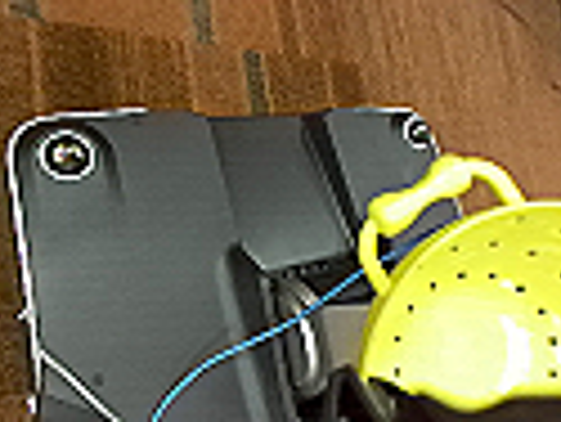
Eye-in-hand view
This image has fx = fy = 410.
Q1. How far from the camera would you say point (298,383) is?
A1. 415 mm

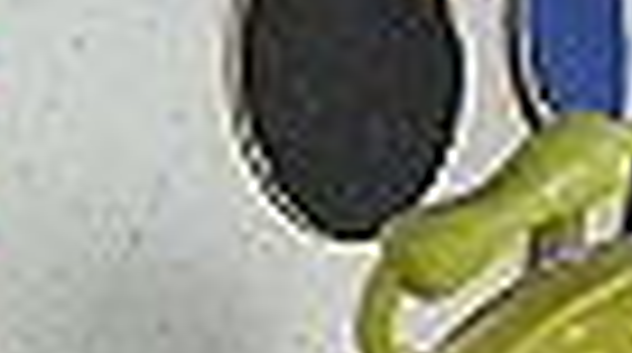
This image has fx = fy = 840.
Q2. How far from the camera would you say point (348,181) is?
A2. 361 mm

